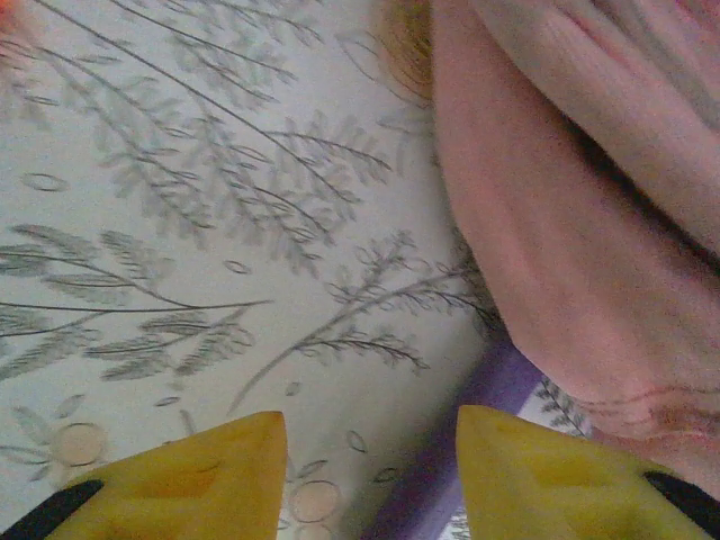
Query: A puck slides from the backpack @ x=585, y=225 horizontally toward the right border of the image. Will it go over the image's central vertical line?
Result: no
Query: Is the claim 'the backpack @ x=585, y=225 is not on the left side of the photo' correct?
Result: yes
